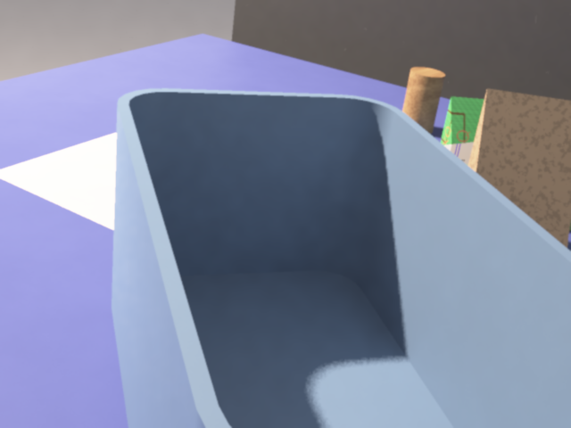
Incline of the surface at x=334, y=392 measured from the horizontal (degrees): 0
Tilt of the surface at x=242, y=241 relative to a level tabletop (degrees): 90
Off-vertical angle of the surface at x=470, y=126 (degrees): 34
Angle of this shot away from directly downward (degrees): 64
